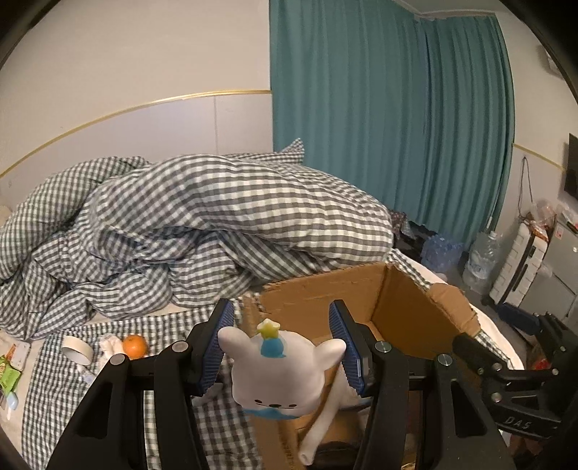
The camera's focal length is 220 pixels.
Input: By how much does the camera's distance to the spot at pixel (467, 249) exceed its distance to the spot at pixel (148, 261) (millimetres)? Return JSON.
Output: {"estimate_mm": 1132}
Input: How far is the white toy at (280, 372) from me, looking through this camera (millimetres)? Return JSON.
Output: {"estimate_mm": 85}
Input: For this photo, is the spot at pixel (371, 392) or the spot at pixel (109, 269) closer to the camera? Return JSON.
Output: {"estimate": "spot at pixel (371, 392)"}
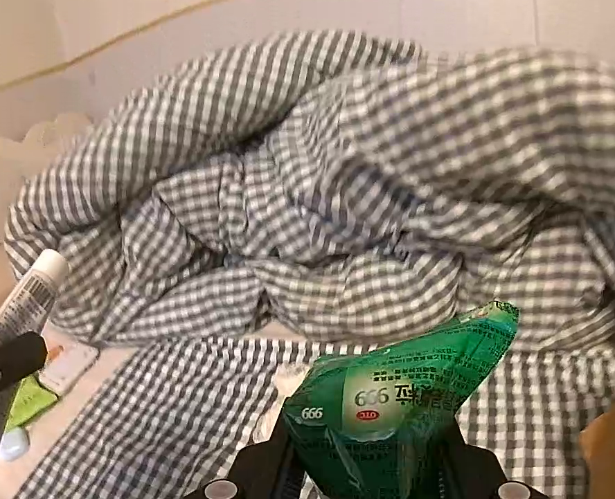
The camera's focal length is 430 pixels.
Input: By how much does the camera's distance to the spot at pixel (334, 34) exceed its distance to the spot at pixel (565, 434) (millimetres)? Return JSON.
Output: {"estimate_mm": 220}
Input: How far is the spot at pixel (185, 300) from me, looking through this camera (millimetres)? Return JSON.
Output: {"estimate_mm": 588}
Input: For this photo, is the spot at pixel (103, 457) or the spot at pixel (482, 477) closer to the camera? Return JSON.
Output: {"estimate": "spot at pixel (482, 477)"}
